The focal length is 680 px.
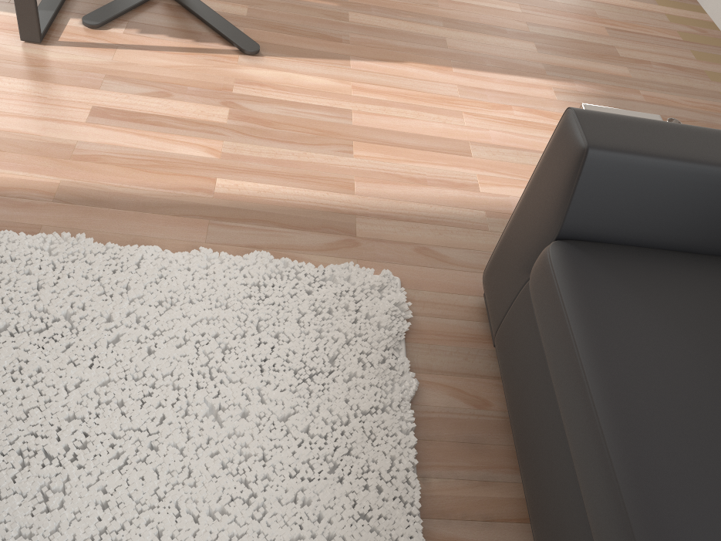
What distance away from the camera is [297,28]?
260 cm

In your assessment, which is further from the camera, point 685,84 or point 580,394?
point 685,84

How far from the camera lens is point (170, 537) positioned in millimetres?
1335

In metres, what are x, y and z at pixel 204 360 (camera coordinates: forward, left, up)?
(1.56, 0.35, -0.20)

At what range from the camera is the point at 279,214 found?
76.4 inches

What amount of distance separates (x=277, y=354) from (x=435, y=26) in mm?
1801

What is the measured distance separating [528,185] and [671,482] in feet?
2.35

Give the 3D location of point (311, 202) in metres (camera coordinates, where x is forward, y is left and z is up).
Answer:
(2.00, 0.14, 0.20)

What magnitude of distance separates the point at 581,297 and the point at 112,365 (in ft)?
3.27

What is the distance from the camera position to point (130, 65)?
7.34 ft

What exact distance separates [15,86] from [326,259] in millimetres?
1141

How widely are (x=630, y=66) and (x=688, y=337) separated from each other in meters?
2.01

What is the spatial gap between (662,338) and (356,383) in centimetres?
67

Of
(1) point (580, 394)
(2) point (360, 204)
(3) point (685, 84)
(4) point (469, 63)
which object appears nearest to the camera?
(1) point (580, 394)

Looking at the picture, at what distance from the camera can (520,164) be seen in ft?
7.59

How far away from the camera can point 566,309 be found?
1.31 meters

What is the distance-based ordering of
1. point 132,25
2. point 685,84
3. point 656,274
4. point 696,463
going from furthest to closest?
point 685,84 → point 132,25 → point 656,274 → point 696,463

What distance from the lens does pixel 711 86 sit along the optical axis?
2949 mm

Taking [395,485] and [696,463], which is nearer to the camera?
[696,463]

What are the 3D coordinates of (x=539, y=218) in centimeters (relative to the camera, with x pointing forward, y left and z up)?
(150, -40, 12)

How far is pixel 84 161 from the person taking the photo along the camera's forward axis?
192 cm

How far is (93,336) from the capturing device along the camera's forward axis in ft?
5.07

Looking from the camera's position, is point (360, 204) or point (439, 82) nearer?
point (360, 204)
